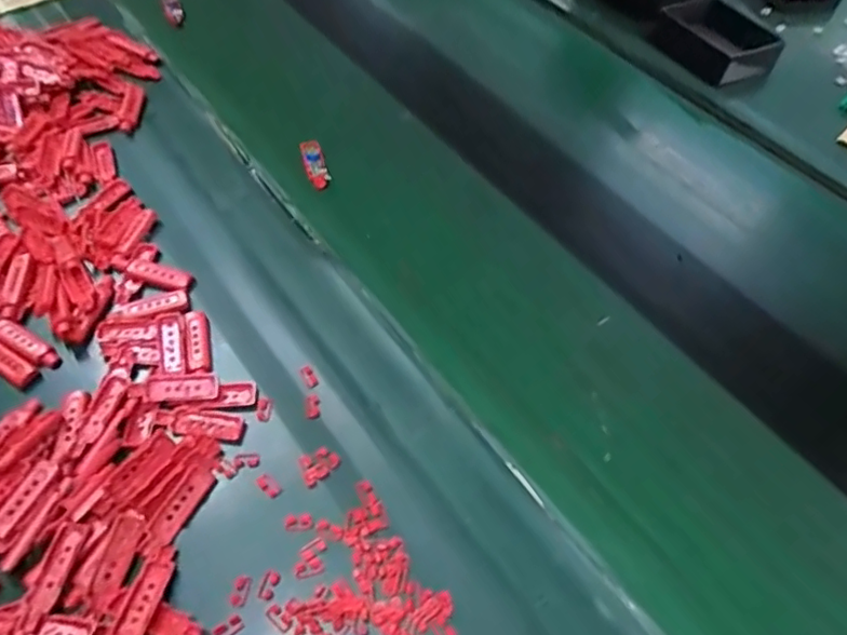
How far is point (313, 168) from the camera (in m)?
0.525
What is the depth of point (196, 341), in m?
0.416
